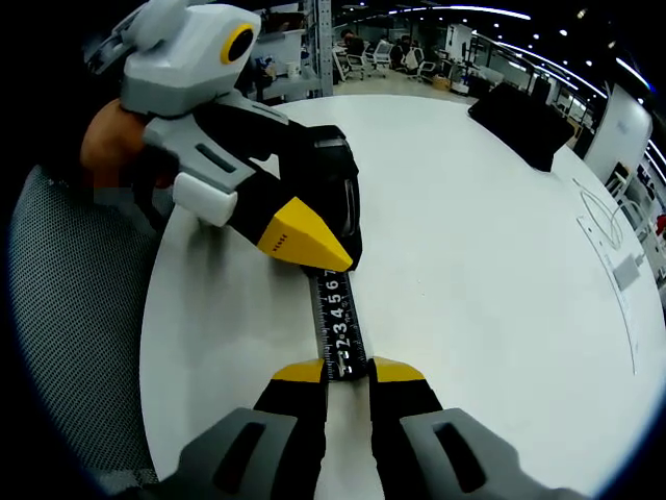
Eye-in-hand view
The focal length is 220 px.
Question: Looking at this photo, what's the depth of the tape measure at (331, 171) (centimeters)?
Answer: Close to 11.0 cm.

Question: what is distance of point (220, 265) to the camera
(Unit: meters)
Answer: 0.165 m or so.

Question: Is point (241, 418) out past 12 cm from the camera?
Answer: no

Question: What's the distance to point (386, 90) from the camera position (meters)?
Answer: Roughly 2.684 m from the viewpoint.

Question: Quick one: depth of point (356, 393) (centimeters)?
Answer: Point (356, 393) sits about 11.2 cm away.

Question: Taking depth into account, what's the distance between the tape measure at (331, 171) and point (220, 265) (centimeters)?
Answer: Around 12.2 cm.

